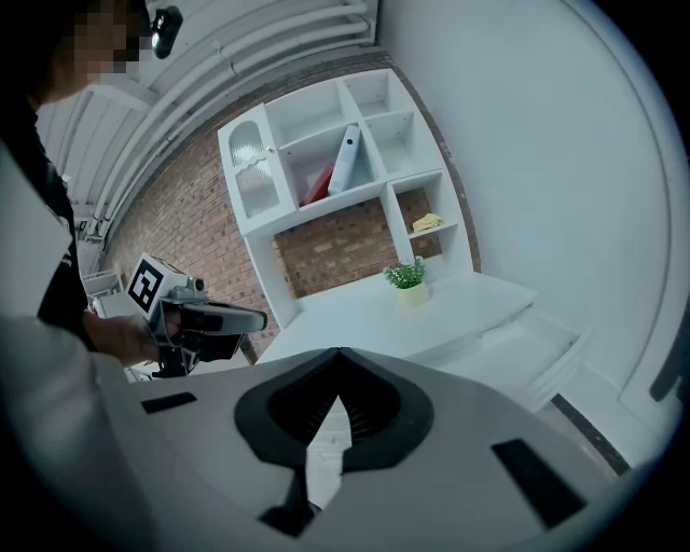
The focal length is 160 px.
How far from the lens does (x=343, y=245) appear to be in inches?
39.09

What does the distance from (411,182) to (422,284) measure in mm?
476

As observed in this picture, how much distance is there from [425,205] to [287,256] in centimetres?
94.2

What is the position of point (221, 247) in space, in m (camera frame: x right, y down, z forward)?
(-0.895, -0.168, 1.042)

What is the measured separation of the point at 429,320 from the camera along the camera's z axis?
47.1 cm

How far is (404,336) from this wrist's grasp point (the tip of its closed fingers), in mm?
417

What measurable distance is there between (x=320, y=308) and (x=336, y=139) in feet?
2.98

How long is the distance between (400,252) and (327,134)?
0.69m

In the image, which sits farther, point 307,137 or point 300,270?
point 300,270

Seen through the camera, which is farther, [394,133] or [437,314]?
[394,133]

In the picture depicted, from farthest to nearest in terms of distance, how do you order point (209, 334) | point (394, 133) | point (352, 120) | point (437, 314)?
1. point (394, 133)
2. point (352, 120)
3. point (437, 314)
4. point (209, 334)

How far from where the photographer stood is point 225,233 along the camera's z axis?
1.02 meters

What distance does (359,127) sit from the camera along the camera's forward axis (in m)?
0.59

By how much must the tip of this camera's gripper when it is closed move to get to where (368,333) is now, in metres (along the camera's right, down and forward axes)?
(0.097, 0.166, 0.425)

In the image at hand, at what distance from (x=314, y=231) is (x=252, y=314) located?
86.0 cm

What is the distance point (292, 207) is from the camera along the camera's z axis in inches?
25.65

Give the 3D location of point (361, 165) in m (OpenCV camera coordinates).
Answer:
(0.105, -0.557, 0.775)

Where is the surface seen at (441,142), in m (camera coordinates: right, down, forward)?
(0.682, -0.872, 0.839)

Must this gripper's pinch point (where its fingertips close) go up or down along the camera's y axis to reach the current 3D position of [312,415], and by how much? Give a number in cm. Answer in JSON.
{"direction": "down", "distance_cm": 3.0}

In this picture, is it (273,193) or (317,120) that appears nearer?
(273,193)

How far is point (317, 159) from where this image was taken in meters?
0.81

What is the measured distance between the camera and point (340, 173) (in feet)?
2.09

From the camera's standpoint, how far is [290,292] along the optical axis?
1.07m

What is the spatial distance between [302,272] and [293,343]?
513mm

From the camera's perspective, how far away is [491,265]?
82.4 centimetres

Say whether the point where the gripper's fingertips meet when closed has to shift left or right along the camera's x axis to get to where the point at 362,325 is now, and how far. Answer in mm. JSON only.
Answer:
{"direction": "right", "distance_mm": 87}

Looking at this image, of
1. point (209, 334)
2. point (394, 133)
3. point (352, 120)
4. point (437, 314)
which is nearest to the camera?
point (209, 334)
